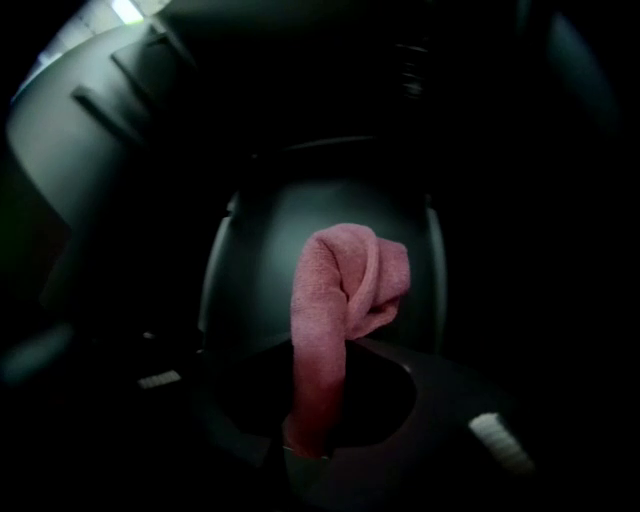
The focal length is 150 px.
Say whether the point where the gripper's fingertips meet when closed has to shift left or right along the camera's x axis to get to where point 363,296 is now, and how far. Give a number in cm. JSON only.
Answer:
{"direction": "right", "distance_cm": 3.2}

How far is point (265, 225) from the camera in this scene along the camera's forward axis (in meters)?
0.18

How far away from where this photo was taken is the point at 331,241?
0.295 feet

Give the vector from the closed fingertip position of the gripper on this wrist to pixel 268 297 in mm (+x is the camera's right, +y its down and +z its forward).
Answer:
(-47, -12, 42)

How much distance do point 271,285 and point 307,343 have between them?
0.307 feet

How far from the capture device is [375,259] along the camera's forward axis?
9.2cm

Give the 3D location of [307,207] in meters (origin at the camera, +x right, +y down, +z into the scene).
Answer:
(-0.016, -0.059, 0.171)

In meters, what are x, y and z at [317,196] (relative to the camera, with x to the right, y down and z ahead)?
(-0.004, -0.073, 0.173)

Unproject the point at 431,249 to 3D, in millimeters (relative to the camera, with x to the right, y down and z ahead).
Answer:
(106, -8, 127)

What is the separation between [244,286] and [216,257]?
2.62 inches

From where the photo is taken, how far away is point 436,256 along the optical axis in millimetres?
123

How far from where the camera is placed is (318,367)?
66 millimetres

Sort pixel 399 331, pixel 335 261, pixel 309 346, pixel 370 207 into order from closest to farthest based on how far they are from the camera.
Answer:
pixel 309 346, pixel 335 261, pixel 399 331, pixel 370 207

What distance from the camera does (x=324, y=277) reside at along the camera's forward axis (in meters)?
0.08

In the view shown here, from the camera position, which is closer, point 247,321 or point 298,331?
point 298,331

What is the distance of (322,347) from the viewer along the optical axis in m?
0.07

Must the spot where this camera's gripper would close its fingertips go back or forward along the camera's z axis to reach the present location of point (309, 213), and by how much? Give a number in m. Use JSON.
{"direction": "forward", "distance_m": 0.062}

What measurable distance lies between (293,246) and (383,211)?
0.337ft

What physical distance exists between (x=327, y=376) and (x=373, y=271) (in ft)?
0.21

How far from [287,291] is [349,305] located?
7.8 centimetres

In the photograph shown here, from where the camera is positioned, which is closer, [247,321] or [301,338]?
[301,338]

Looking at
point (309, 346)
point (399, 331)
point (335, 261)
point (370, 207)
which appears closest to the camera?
point (309, 346)

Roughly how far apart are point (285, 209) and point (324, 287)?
13.1 cm

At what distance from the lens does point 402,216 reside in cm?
14.3

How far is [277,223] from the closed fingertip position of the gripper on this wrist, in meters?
0.12

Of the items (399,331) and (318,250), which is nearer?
(318,250)

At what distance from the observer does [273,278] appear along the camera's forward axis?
0.502 ft
